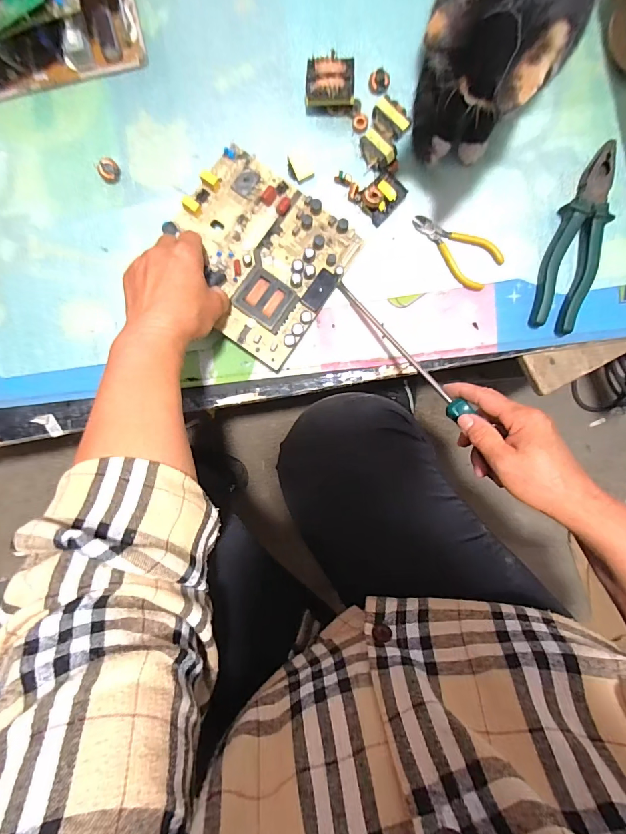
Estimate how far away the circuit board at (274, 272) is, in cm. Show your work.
Edge pixels: (182, 197), (327, 300)
Physical size across the line of sight ≈ 19.6 cm
Size in the image = sqrt((327 - 182)^2 + (300 - 197)^2) = 178 px
Focal length ≈ 390 px
Depth = focal length * physical size / size in the image = 390 * 19.6 / 178 = 42.9 cm
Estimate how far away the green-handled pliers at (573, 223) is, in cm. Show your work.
Edge pixels: (616, 145), (554, 334)
Physical size across the line of sight ≈ 21.8 cm
Size in the image = sqrt((616 - 554)^2 + (334 - 145)^2) = 199 px
Depth = focal length * physical size / size in the image = 390 * 21.8 / 199 = 42.7 cm
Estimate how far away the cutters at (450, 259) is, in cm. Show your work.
Edge pixels: (413, 220), (504, 262)
Physical size across the line of sight ≈ 11.3 cm
Size in the image = sqrt((504 - 413)^2 + (262 - 220)^2) = 100 px
Depth = focal length * physical size / size in the image = 390 * 11.3 / 100 = 44.1 cm
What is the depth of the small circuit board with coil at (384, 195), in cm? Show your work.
Edge pixels: (366, 213), (399, 180)
Physical size across the line of sight ≈ 5.1 cm
Size in the image = sqrt((399 - 366)^2 + (213 - 180)^2) = 47 px
Depth = focal length * physical size / size in the image = 390 * 5.1 / 47 = 42.3 cm
